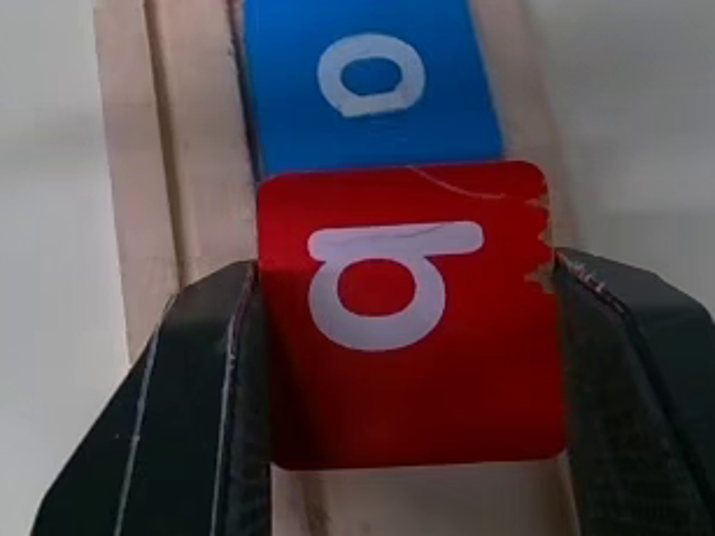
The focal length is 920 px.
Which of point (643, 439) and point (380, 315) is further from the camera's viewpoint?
point (380, 315)

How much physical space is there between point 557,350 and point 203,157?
2.35 inches

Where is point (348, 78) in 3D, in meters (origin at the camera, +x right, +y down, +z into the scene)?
(-0.001, -0.027, 0.127)

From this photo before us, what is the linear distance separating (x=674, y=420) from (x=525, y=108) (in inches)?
3.14

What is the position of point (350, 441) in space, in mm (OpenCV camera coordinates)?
(-1, 18, 97)

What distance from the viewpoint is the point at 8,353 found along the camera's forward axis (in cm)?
12.9

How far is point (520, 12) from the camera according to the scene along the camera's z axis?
0.14 meters

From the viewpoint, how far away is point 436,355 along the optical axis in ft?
0.32

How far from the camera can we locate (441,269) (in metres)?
0.10

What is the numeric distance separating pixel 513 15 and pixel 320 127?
0.135 feet

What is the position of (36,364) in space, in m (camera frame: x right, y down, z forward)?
(-0.046, 0.014, 0.129)

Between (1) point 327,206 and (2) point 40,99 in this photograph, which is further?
(2) point 40,99

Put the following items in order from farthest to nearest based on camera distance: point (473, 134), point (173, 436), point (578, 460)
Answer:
1. point (473, 134)
2. point (578, 460)
3. point (173, 436)

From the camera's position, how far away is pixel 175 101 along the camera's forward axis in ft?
0.44

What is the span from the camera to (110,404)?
0.233ft

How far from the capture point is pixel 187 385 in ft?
0.24

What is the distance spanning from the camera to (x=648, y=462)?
0.233 feet

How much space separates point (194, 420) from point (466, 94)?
0.07 m

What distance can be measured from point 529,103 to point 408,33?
2.3cm

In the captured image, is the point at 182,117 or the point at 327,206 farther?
the point at 182,117

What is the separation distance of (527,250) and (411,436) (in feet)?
0.08

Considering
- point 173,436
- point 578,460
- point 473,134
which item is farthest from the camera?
point 473,134

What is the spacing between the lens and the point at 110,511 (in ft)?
0.21
